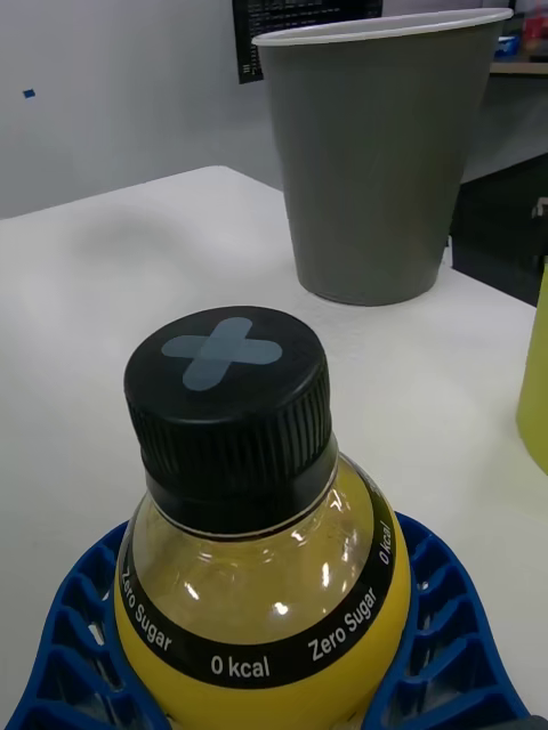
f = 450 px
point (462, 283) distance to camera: 48.1 cm
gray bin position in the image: (370, 172)
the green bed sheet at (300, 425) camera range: green bed sheet not found
